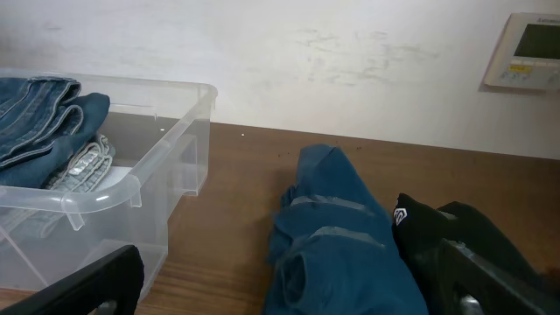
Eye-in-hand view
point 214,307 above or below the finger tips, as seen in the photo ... below
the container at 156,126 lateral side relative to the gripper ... left
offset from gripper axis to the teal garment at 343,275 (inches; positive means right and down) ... [1.8, 3.5]
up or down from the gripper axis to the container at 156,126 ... down
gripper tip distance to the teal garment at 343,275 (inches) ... 4.9
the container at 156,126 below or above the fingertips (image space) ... above
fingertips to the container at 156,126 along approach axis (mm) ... 340
